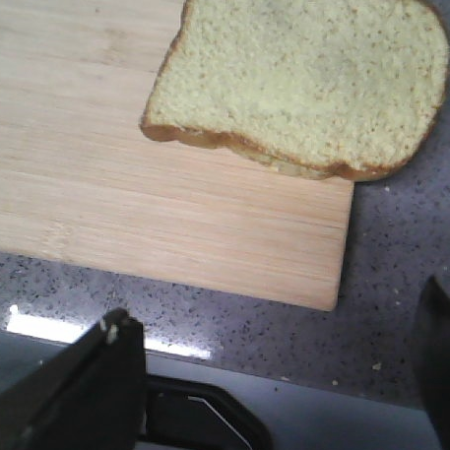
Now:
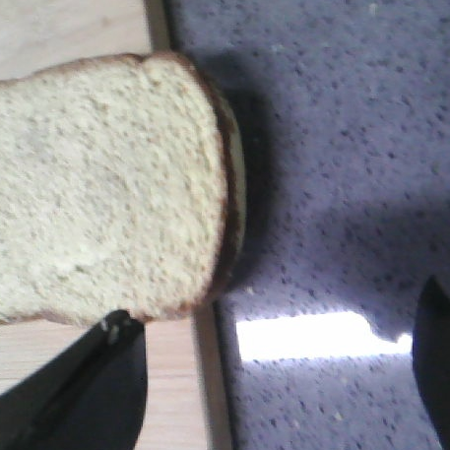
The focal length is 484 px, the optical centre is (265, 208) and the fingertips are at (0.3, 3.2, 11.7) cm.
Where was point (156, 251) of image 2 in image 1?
[369, 123]
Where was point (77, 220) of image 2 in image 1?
[299, 76]
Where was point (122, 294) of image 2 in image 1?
[326, 143]
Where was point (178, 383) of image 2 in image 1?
[324, 231]
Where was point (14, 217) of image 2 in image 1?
[226, 52]
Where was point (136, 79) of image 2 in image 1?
[392, 5]
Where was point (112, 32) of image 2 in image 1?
out of view
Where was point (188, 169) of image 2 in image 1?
[416, 79]
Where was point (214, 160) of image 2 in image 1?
[440, 81]
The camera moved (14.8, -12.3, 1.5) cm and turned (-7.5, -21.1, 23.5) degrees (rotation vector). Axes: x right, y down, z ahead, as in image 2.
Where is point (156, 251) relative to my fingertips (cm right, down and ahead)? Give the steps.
Match in image 1: (369, 123)
Lens distortion: small
Without the rotation = (369, 123) rotated by (7.5, 21.1, -23.5) degrees = (516, -44)
Shift in x = 516 - 156 = 360 px
Pixels from centre = 516 - 265 = 251 px
Depth = (focal length * move right - pixels from centre * move ahead) / shift = (484 * 14.8 - 251 * 1.5) / 360 = (7163.2 - 376.5) / 360 = 6786.7 / 360 = 18.9 cm
Right of the camera = (x - centre x) * depth / focal length = (156 - 265) * 18.9 / 484 = -4.3 cm
Down from the camera = (y - centre y) * depth / focal length = (251 - 208) * 18.9 / 484 = 1.7 cm
Offset = (right, down, depth) - fingertips = (-4.3, 1.7, 18.9) - (0.3, 3.2, 11.7) = (-4.6, -1.5, 7.2) cm
If I closed now, would that point be between the fingertips? no
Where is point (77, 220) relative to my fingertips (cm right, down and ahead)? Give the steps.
Match in image 1: (299, 76)
Lens distortion: small
Without the rotation = (299, 76) rotated by (7.5, 21.1, -23.5) degrees = (413, -50)
Shift in x = 413 - 77 = 336 px
Pixels from centre = 413 - 265 = 148 px
Depth = (focal length * move right - pixels from centre * move ahead) / shift = (484 * 14.8 - 148 * 1.5) / 336 = (7163.2 - 222) / 336 = 6941.2 / 336 = 20.7 cm
Right of the camera = (x - centre x) * depth / focal length = (77 - 265) * 20.7 / 484 = -8.0 cm
Down from the camera = (y - centre y) * depth / focal length = (220 - 208) * 20.7 / 484 = 0.5 cm
Offset = (right, down, depth) - fingertips = (-8.0, 0.5, 20.7) - (0.3, 3.2, 11.7) = (-8.3, -2.7, 9.0) cm
If I closed now, would that point be between the fingertips? no
